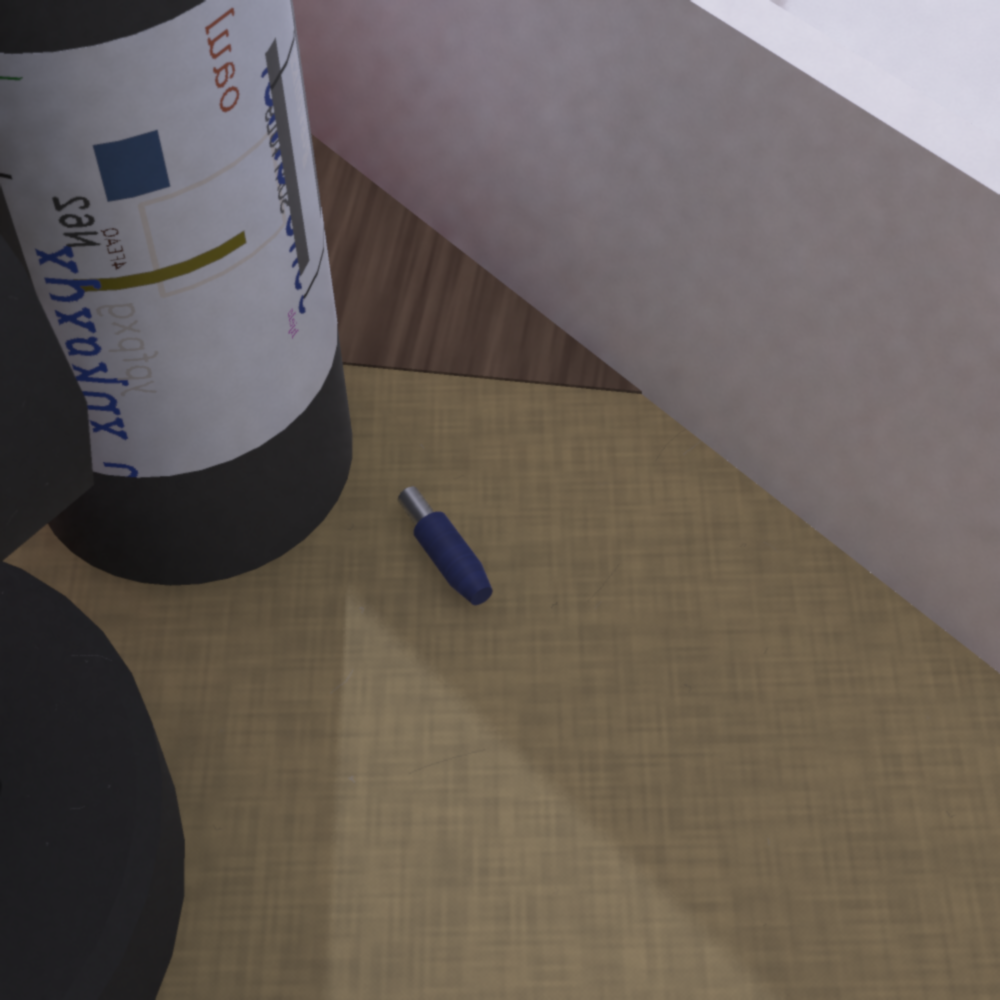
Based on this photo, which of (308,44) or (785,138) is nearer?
(785,138)

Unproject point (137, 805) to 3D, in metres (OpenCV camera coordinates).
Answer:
(-0.068, 0.057, 0.337)

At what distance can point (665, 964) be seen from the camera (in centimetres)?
35.2

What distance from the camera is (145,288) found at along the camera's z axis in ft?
1.094

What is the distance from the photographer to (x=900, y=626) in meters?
0.398

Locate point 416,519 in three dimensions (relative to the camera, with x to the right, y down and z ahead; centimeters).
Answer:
(-1.9, 0.4, 41.2)

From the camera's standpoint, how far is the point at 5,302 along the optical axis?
23.7 centimetres

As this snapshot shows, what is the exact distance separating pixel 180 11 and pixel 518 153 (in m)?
0.140

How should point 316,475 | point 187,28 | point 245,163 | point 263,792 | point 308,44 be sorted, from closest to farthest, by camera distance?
1. point 187,28
2. point 245,163
3. point 263,792
4. point 316,475
5. point 308,44

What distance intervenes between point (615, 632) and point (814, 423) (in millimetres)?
63

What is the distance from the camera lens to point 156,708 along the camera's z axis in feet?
1.280

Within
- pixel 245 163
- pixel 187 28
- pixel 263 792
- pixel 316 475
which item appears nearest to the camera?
pixel 187 28

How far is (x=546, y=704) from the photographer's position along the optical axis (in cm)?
38.9

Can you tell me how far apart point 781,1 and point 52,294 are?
27.5cm

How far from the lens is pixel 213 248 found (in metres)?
0.334

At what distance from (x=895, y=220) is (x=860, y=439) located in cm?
6.2

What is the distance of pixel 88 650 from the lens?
1.175 ft

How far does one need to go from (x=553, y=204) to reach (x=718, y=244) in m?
0.056

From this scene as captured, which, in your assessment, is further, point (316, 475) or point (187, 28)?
point (316, 475)

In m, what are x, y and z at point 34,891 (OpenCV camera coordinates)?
(-0.084, 0.071, 0.327)

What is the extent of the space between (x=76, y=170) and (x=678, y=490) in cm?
17.0

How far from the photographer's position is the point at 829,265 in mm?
356
